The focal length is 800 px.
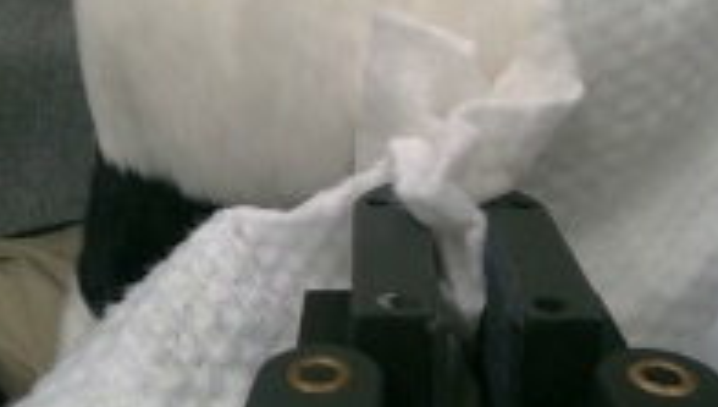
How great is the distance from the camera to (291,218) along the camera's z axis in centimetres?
11.1

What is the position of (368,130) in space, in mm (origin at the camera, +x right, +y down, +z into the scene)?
(2, -12, 129)

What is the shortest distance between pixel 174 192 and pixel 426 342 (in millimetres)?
99

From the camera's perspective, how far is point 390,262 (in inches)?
3.43

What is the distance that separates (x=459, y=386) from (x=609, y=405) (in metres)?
0.029

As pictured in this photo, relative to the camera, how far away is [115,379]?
0.091 m

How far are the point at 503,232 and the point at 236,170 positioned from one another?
2.98 inches

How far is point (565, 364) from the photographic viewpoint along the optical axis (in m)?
0.075

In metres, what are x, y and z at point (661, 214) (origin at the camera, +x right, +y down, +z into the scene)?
(0.048, 0.002, 0.125)

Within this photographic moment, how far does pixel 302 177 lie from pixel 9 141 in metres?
1.338

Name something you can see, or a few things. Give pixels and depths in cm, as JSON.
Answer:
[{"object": "crumpled white wipe", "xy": [686, 115], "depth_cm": 12.0}]

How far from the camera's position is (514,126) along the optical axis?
10.5 cm

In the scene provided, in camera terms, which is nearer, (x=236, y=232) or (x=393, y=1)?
(x=236, y=232)

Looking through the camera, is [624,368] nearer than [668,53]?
Yes

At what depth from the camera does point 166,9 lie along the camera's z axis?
0.150m

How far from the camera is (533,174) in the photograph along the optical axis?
122mm

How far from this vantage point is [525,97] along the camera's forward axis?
4.28 inches

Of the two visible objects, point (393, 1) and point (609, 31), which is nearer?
point (609, 31)
